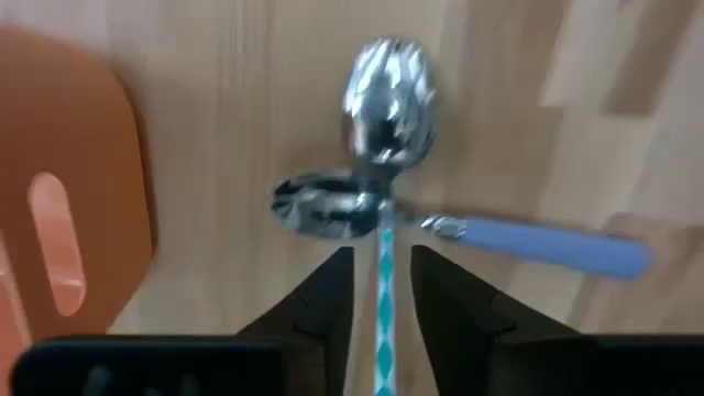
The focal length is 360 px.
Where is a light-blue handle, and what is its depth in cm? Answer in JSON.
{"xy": [605, 254], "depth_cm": 15.1}
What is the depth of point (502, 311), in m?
0.065
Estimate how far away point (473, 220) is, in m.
0.152
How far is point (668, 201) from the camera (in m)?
0.147
